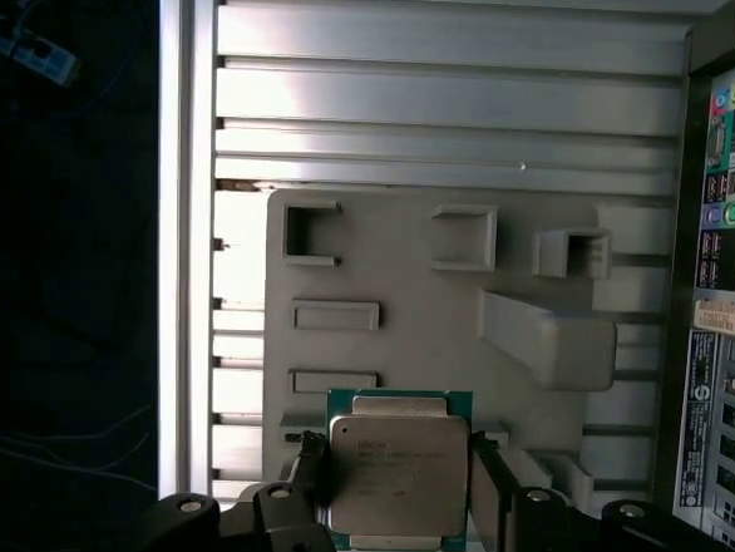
Given point (571,28) and the cpu near (399,474), the farther one from the lens is point (571,28).
From the look of it, point (309,354) is 0.33 m from the camera.
Between point (571,28) and the cpu near (399,474), the distance is 0.31 m.
From the look of it, point (128,207) is 1.15 m from the camera.
Of the pair point (292,55) and point (68,280), the one farther out is point (68,280).
Between point (418,514) and point (233,157), the greater distance from the camera belongs to point (233,157).
